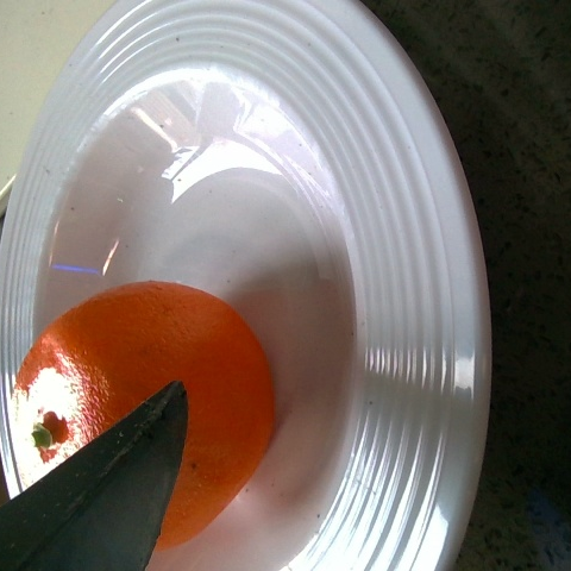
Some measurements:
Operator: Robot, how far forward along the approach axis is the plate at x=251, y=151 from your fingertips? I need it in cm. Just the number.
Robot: 7.0
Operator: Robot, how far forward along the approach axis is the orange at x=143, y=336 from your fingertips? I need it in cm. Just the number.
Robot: 1.9
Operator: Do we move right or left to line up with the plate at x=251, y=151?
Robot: left
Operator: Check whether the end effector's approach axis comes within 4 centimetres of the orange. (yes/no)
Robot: no
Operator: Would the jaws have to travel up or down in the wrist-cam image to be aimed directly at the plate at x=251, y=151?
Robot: up
